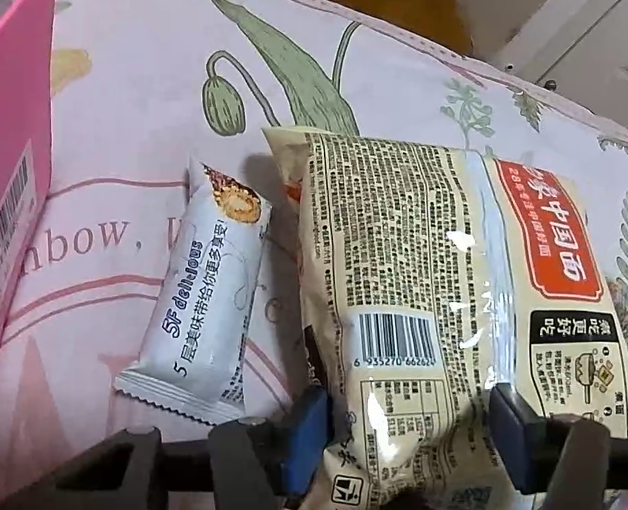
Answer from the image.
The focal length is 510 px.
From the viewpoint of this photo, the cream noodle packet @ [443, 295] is 16.1 centimetres away.
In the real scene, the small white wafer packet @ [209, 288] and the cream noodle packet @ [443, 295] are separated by 7.8 centimetres, point to point.
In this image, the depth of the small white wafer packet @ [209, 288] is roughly 17.4 centimetres.
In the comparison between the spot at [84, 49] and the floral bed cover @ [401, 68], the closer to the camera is the spot at [84, 49].
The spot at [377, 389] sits 14.7 centimetres from the camera.
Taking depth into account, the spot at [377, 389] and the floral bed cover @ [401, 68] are 24.2 centimetres apart.
